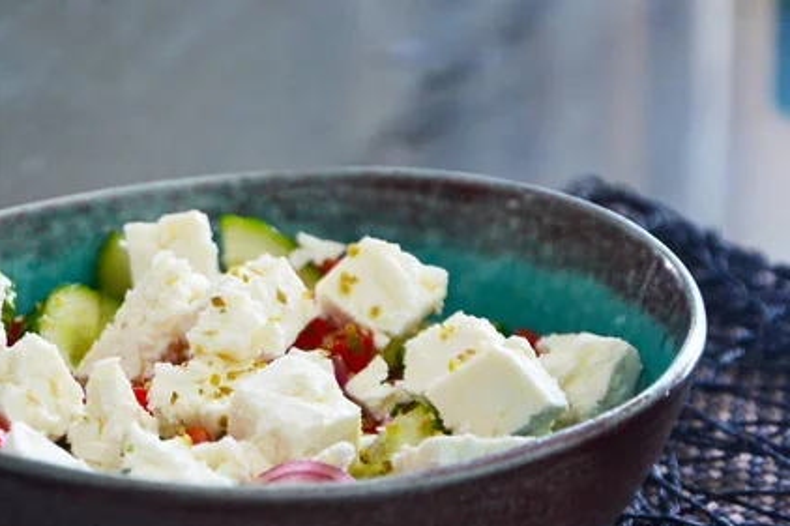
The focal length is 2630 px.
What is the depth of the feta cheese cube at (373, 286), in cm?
49.8
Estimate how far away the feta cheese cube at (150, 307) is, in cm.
48.7
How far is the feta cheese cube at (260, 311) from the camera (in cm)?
47.7
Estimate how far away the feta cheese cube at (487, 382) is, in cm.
44.9
